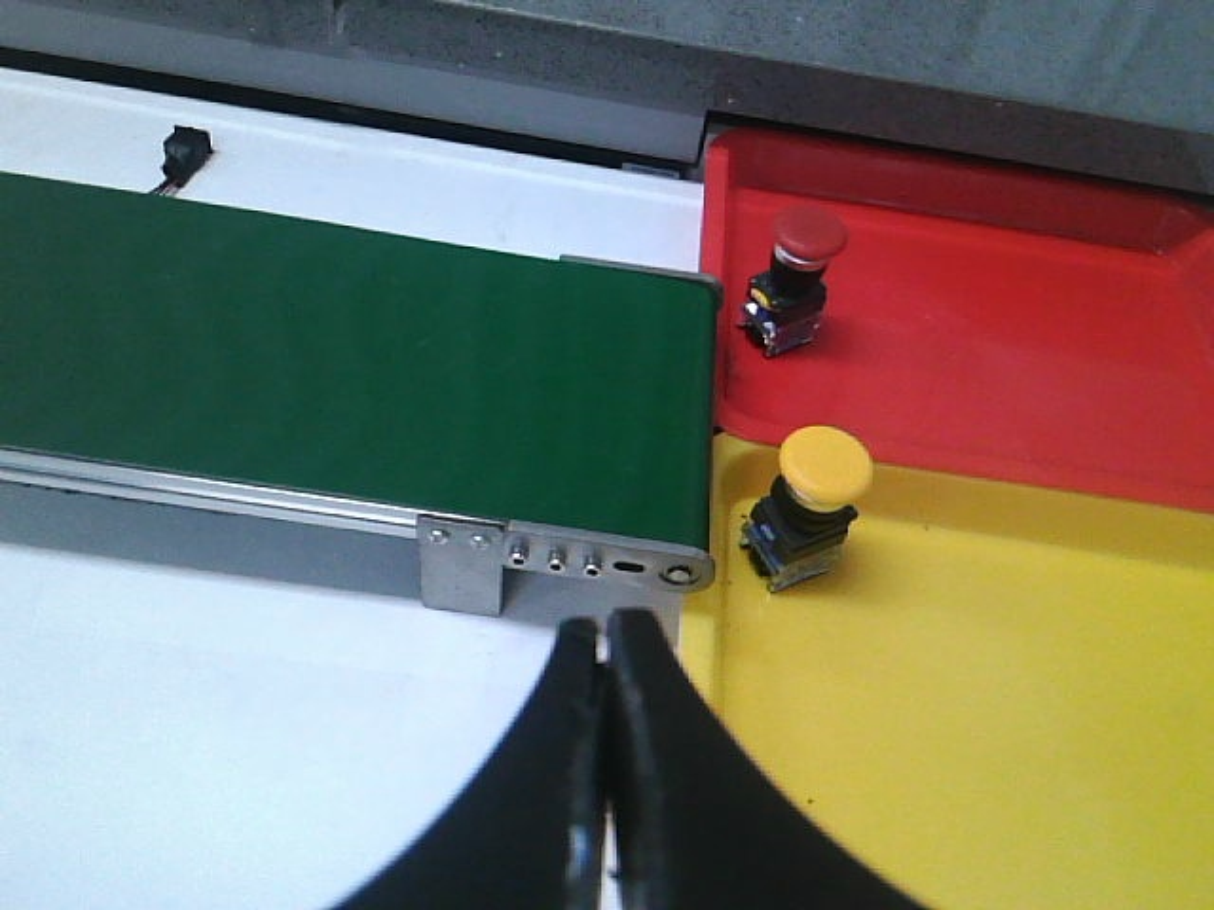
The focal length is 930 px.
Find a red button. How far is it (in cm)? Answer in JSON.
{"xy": [810, 232], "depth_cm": 46.2}
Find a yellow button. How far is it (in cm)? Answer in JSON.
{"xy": [824, 459], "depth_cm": 37.2}
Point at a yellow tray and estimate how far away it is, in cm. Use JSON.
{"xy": [979, 700], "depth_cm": 39.5}
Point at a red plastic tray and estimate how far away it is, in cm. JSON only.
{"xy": [1017, 332], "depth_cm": 54.5}
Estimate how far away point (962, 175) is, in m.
0.579
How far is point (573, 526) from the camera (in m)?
0.350
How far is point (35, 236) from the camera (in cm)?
41.5
